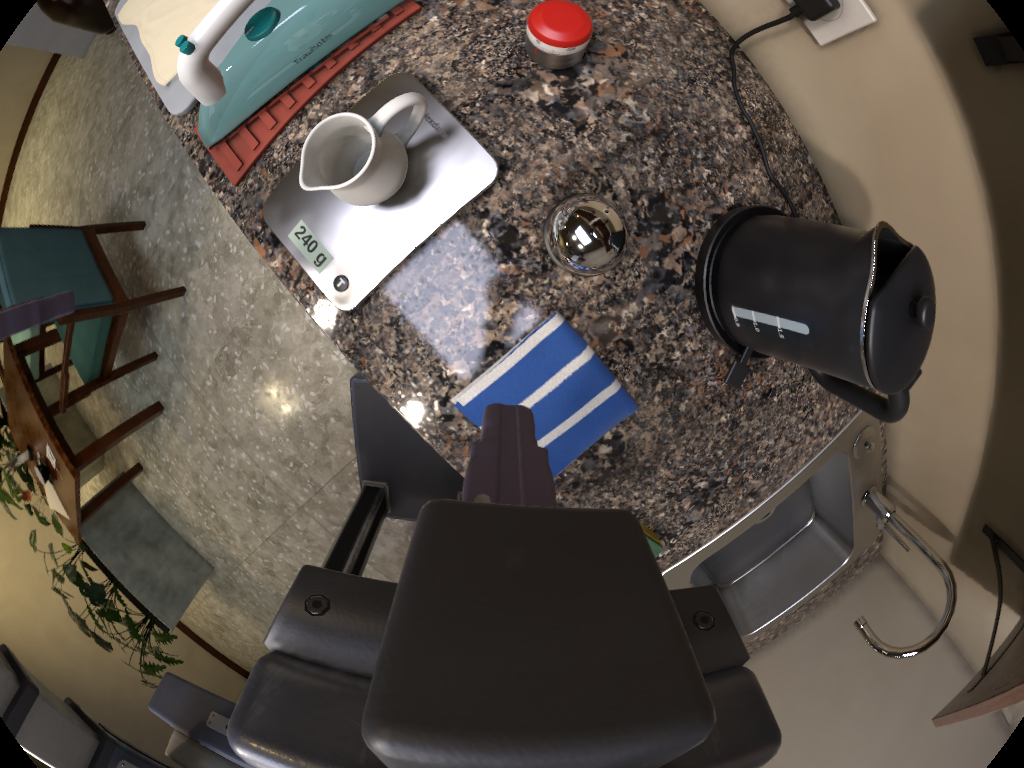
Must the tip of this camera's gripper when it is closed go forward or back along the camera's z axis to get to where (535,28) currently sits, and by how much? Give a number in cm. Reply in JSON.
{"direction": "forward", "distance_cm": 5.2}

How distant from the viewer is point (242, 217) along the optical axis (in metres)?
0.322

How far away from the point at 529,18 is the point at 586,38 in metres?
0.056

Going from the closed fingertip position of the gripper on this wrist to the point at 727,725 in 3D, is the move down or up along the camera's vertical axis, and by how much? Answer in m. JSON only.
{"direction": "down", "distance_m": 0.032}

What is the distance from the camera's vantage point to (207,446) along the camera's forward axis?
4.812ft

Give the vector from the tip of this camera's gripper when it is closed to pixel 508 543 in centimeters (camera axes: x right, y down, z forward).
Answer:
(0.2, 0.2, -12.7)

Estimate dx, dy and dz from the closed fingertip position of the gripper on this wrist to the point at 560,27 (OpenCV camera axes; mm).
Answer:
(45, -335, 49)

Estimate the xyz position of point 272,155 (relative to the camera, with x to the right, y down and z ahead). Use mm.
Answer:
(-272, -260, 299)

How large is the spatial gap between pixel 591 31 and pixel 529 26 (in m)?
0.057

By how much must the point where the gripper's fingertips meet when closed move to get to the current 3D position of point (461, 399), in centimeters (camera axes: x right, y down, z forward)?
(-5.3, 0.0, 23.0)

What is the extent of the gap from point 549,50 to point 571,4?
0.187 feet

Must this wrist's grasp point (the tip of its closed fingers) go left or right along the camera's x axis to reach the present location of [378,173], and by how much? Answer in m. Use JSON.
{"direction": "left", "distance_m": 0.101}

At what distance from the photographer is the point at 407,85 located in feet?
0.884

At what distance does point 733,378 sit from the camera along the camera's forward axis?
357 millimetres

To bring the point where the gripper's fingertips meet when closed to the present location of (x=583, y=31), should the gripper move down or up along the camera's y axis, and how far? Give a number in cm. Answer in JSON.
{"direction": "up", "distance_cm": 33.5}

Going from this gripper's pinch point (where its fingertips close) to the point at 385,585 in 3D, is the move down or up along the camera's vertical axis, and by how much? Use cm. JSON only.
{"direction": "down", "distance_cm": 1.8}

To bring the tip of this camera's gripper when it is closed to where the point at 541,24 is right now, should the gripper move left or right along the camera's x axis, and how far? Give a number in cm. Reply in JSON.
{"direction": "right", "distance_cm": 2.8}

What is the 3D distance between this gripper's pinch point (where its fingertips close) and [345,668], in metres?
0.134

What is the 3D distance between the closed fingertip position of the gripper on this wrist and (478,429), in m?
0.255

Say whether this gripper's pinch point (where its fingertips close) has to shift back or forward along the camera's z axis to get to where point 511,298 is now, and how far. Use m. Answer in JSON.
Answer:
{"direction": "forward", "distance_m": 0.200}
